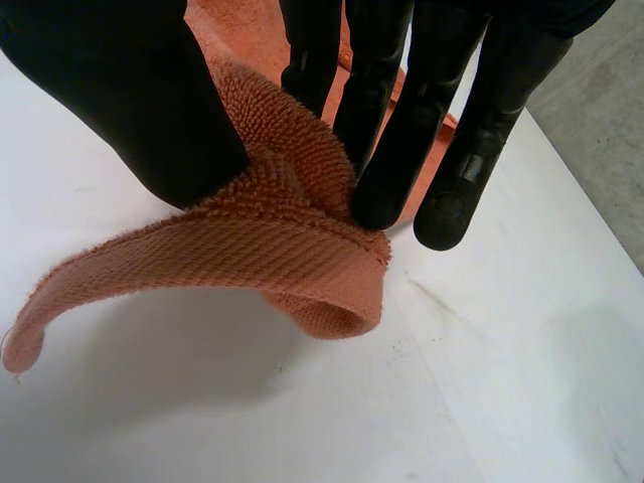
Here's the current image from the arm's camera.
- What's the distance between the spot at pixel (65, 371) and the spot at pixel (498, 220) in inches? No need to be exact.
- In the real scene, the spot at pixel (65, 371) and the spot at pixel (498, 220) are separated by 15 inches, point to point.
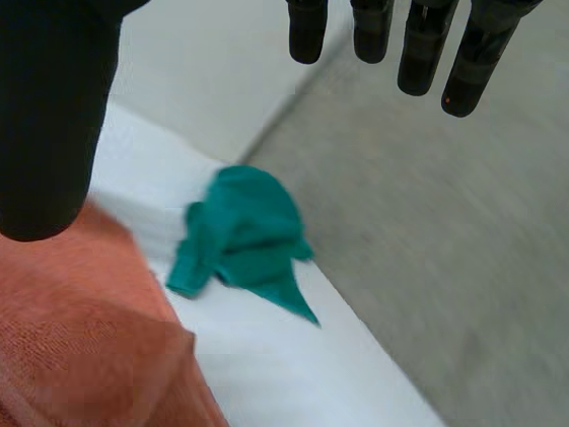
- What's the distance between the spot at pixel (535, 161) and the spot at pixel (451, 273) in inches? No need to be exact.
- In the real scene, the spot at pixel (535, 161) and the spot at pixel (451, 273) are separated by 8 inches, point to point.
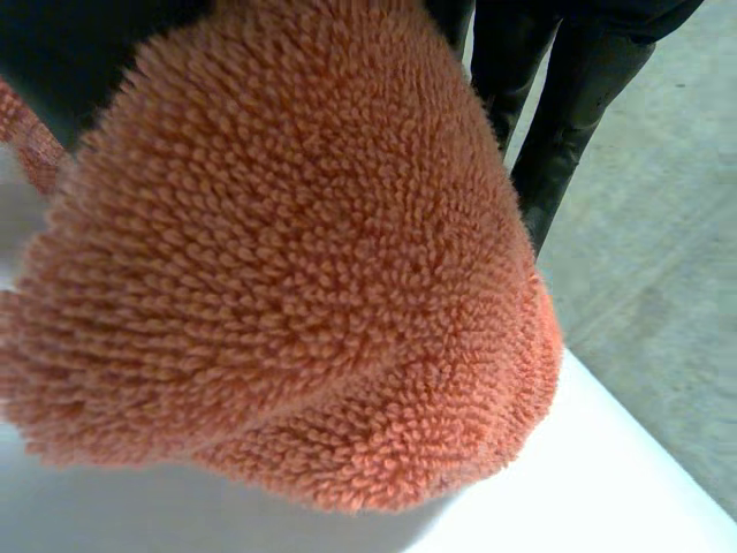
- What's the distance between the spot at pixel (632, 439) and the spot at pixel (675, 345) in inches? No need to be exact.
- In the real scene, the spot at pixel (632, 439) and the spot at pixel (675, 345) are separated by 6 inches, point to point.
